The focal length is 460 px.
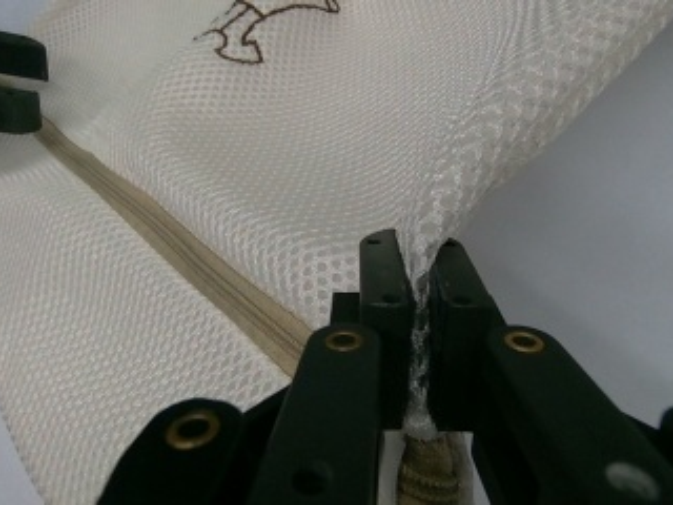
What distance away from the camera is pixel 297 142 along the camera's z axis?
0.206 metres

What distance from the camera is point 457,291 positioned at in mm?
81

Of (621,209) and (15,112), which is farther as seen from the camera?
(15,112)

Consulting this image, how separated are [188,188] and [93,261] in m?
0.052

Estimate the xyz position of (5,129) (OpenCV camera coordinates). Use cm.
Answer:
(-16.8, -6.3, 24.4)

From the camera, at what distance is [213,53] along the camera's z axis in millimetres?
237

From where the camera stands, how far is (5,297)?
0.688ft

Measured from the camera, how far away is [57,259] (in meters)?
0.209

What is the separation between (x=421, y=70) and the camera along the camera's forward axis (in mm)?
202

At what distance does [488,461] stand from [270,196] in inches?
5.45

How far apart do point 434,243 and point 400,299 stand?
2.7 centimetres

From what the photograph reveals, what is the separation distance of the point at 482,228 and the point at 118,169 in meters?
0.173

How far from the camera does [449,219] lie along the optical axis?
0.109 meters

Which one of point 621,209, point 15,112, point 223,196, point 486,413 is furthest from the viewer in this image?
point 15,112

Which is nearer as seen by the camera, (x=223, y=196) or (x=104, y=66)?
(x=223, y=196)

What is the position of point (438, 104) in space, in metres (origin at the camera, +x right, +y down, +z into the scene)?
(0.043, -0.063, 0.190)

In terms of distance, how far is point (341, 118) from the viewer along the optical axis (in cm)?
20.6

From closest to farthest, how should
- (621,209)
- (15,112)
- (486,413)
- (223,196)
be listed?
1. (486,413)
2. (621,209)
3. (223,196)
4. (15,112)

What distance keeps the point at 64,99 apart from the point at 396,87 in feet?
0.647

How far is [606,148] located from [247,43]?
18.1 centimetres

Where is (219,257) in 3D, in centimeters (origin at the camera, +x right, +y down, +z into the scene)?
(-4.6, 0.2, 18.7)

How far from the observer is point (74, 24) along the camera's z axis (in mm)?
309
